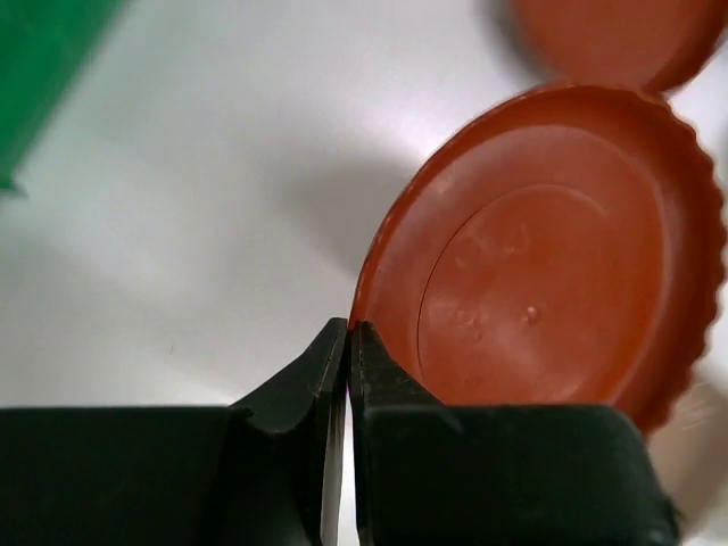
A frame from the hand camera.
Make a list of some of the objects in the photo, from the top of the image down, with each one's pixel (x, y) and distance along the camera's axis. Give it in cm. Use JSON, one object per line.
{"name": "green object", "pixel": [43, 43], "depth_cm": 16.6}
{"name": "beige object", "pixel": [689, 454], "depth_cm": 35.4}

